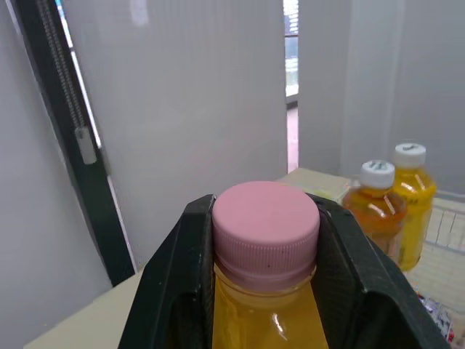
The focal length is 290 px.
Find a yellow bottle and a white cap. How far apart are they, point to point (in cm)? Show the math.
Yellow bottle: pixel (414, 185), depth: about 30.2 cm
White cap: pixel (376, 172), depth: about 26.2 cm
Offset across the image: about 6.2 cm
Depth offset = 30.2 - 26.2 = 4.0 cm
Straight-line distance = sqrt(offset across the image^2 + depth offset^2) = sqrt(6.2^2 + 4.0^2) = 7.4 cm
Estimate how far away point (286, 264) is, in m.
0.072
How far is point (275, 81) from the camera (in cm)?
96.1
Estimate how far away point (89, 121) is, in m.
0.590
